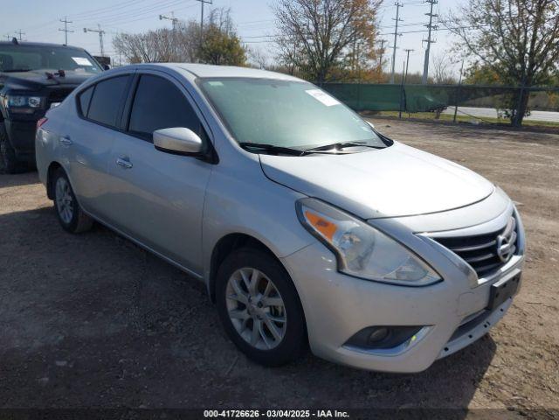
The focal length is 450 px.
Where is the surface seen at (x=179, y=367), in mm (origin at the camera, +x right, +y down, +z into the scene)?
(-578, 907, 2602)

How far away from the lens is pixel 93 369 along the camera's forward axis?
2557mm

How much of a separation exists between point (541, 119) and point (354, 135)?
71.9 ft

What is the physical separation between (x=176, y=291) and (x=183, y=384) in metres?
1.13

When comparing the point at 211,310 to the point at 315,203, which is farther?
the point at 211,310

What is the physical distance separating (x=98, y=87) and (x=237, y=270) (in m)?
2.59

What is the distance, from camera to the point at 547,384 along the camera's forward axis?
8.26 ft

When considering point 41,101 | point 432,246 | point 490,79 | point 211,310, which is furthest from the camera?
point 490,79

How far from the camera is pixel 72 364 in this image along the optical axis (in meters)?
2.60

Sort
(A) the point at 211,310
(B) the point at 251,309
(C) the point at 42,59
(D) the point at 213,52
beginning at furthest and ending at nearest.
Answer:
(D) the point at 213,52 > (C) the point at 42,59 > (A) the point at 211,310 > (B) the point at 251,309

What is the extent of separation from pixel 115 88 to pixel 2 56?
537 cm

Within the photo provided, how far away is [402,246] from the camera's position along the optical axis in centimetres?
211

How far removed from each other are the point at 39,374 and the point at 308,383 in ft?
4.91

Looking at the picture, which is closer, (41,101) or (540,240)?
(540,240)

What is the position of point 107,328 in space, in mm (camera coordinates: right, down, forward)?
(-1132, 781, 2969)

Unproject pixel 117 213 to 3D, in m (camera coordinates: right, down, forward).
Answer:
(-1.31, 0.02, 3.65)

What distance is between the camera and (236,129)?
2.88m

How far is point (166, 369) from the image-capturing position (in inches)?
101

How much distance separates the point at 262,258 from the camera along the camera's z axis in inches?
94.7

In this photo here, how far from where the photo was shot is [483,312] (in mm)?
2369

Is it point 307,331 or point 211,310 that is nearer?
point 307,331

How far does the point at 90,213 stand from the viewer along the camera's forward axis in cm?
413

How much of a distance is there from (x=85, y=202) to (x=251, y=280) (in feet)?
7.64
